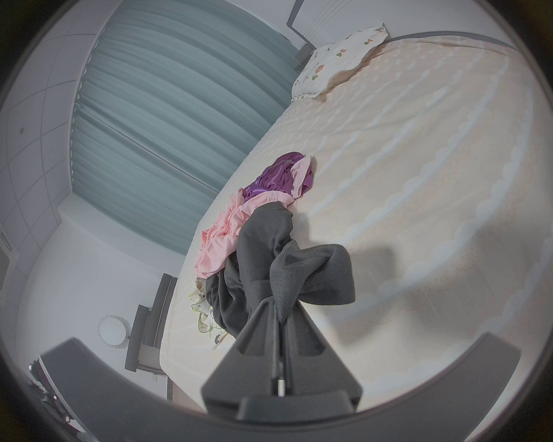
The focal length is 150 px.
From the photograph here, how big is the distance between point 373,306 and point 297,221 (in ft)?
0.580

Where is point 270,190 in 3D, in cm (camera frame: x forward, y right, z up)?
(31.2, -1.4, 6.5)

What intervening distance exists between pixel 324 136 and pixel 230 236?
0.314m

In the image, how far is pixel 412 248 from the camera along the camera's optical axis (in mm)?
106

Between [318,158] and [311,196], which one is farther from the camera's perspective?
[318,158]

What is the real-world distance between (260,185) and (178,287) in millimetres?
1065

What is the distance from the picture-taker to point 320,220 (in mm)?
218

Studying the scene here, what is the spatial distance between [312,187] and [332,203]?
68 millimetres

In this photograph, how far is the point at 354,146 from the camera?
226 millimetres

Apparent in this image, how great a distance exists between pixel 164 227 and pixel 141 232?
56.7 centimetres

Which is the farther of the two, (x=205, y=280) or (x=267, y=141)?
(x=267, y=141)

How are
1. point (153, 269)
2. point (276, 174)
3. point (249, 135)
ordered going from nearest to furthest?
point (276, 174)
point (249, 135)
point (153, 269)

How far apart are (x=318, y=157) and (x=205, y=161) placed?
1.562m

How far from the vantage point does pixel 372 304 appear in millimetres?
112

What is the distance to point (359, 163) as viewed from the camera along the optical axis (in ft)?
0.665

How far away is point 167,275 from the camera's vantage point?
211.4 centimetres

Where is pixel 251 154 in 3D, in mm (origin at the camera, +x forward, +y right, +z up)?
(1029, -180, 491)

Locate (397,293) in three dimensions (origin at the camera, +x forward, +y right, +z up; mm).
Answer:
(99, 105, -63)

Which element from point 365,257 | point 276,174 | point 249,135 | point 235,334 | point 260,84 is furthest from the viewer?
point 249,135

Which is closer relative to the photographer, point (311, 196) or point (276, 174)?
point (311, 196)

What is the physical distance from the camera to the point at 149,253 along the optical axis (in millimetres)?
2041

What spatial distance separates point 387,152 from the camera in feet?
0.549

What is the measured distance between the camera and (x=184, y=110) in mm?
1092
